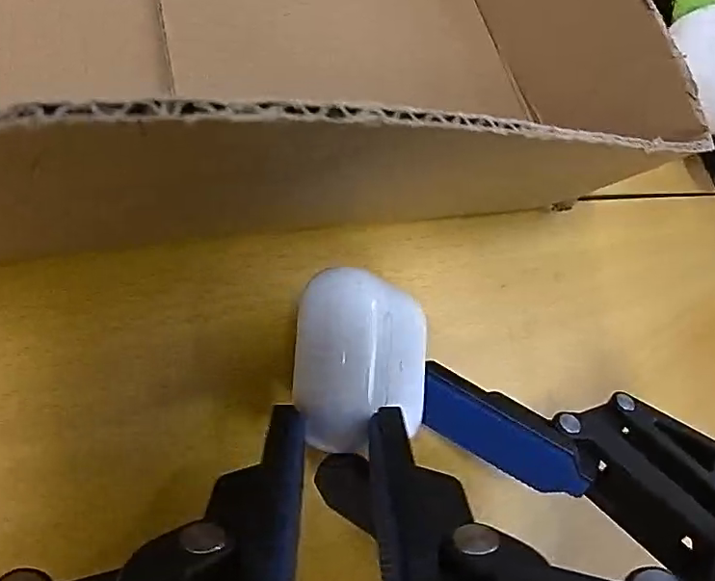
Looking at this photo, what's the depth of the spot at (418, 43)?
8.7 inches

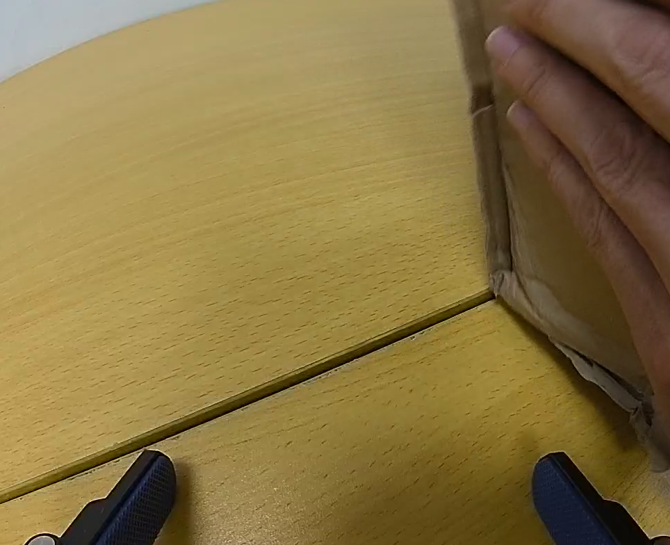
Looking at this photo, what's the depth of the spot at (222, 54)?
15.0 inches

